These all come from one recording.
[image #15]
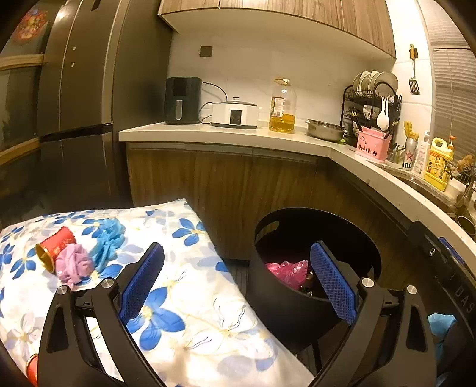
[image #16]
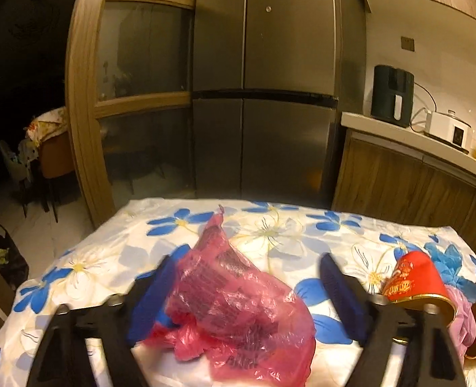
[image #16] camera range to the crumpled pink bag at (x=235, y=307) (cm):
9.8
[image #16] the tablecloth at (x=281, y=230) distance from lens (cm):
27.7
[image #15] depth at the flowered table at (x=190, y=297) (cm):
23.3
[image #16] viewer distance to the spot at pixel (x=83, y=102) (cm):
60.9
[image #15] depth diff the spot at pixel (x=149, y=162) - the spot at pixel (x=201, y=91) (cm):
-33.1
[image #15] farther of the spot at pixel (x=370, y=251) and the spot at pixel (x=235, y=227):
spot at pixel (x=235, y=227)
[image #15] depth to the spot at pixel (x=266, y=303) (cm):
22.1
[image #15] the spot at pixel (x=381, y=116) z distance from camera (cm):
69.6
